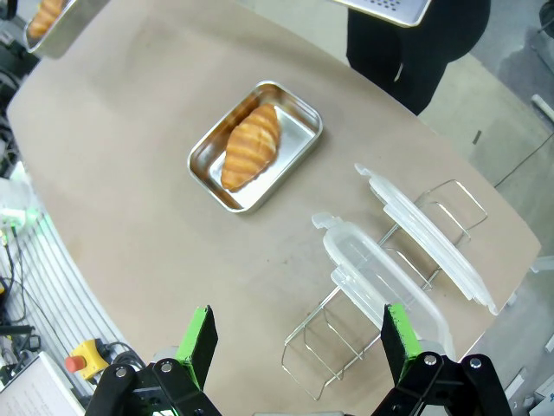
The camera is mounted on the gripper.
| Euclidean distance the lids at (389, 277) to point (42, 286) | 33.4 inches. |
| deeper of point (521, 116) and the lids at (389, 277) | Point (521, 116). |
| deeper object, point (492, 401) vs point (258, 244) | Point (258, 244). |
| point (33, 301)–point (521, 116) distance | 85.9 inches. |
